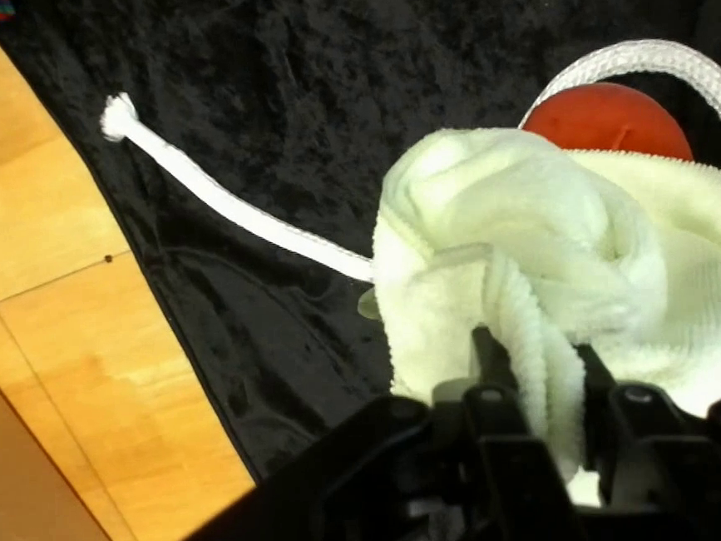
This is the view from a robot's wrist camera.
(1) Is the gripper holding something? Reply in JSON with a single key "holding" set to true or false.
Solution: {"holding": true}
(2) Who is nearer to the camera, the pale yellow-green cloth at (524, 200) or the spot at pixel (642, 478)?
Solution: The spot at pixel (642, 478).
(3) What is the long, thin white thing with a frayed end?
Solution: A piece of rope
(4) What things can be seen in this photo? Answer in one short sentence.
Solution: A pale cloth held by a black gripper, a white rope, a red rounded object, and a black fabric on a wooden surface.
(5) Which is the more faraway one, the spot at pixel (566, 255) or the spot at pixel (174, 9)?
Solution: The spot at pixel (174, 9).
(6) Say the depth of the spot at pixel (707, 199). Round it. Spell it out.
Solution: Eighteen centimetres.
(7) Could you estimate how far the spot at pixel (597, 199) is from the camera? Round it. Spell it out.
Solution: Seventeen centimetres.
